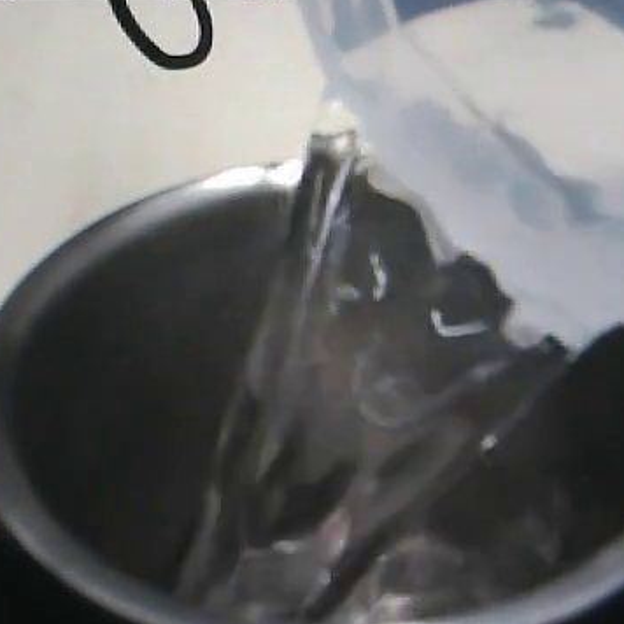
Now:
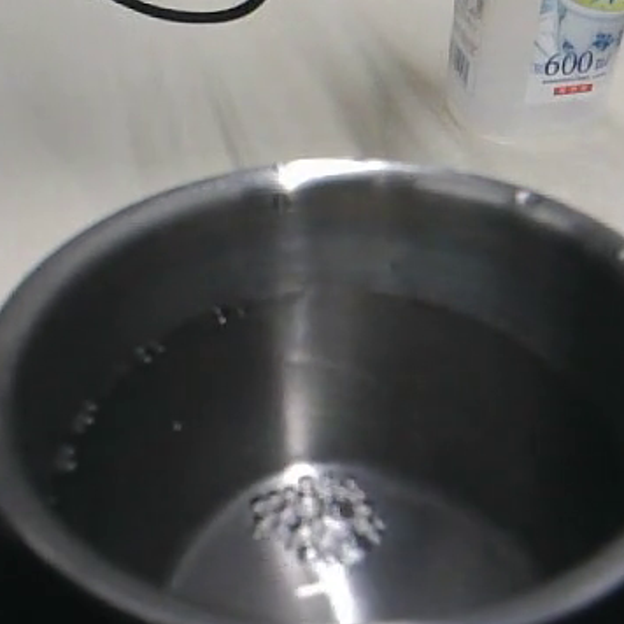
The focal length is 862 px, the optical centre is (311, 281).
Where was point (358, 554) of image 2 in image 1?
out of view
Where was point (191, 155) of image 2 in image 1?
hidden
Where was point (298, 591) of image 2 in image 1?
out of view
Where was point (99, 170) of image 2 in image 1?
hidden
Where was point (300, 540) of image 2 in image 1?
hidden
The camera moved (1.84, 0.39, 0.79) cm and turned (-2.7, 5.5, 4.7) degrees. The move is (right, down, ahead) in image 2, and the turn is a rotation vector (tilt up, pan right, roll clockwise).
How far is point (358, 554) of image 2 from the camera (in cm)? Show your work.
Match in image 1: out of view, so can't triangulate
Estimated depth: about 12.4 cm
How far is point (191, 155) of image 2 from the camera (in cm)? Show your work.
Match in image 1: hidden, so can't triangulate
Estimated depth: about 36.0 cm
